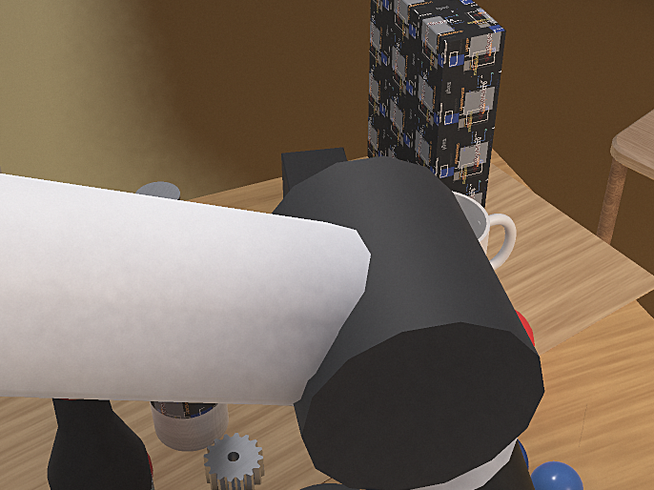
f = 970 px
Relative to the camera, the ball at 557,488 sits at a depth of 69 centimeters.
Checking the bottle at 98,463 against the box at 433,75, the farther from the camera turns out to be the box.
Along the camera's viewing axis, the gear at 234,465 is 73 centimeters out.
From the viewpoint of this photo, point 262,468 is 74 centimeters away.
